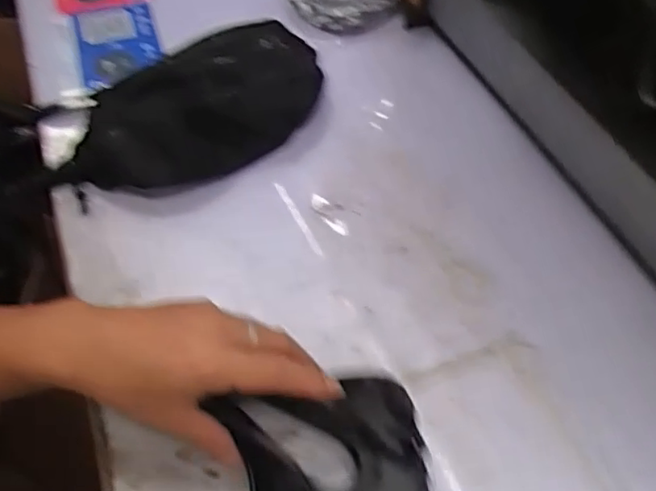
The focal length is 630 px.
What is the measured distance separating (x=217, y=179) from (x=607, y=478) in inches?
16.49

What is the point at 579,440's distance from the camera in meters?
0.46

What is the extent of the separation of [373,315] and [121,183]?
0.28 metres

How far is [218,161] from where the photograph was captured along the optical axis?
613 mm

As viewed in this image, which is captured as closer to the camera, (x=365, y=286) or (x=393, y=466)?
(x=393, y=466)

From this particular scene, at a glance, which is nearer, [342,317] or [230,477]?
[230,477]

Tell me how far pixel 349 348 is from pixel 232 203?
0.19 meters

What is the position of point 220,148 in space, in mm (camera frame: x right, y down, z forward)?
(-103, -93, 607)

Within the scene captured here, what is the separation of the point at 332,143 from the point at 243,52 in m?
0.13

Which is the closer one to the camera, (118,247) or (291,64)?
(118,247)

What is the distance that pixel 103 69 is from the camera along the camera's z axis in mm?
722

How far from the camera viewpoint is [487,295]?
545 mm

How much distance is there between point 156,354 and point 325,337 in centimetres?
16.9

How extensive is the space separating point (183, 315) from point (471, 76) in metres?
0.46

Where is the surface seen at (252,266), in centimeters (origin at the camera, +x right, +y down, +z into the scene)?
(-6.7, 1.9, 55.9)

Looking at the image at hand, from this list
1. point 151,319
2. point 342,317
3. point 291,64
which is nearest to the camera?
point 151,319

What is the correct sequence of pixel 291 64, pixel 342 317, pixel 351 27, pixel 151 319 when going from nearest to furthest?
pixel 151 319, pixel 342 317, pixel 291 64, pixel 351 27

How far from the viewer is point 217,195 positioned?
1.998ft

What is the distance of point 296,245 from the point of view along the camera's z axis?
577 millimetres

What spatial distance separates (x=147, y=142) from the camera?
590 mm

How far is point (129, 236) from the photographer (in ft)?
1.86

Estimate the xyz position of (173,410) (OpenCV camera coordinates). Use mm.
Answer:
(-99, 106, 404)

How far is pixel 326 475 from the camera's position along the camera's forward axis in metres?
0.44
